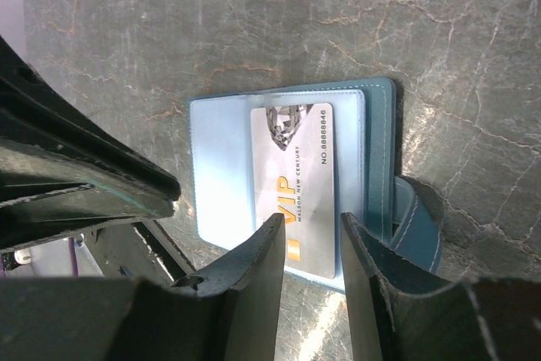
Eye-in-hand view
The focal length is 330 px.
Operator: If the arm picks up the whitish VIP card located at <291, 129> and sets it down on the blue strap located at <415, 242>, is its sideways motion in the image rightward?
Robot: yes
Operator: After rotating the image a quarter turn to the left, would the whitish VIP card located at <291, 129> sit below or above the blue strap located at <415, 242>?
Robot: below
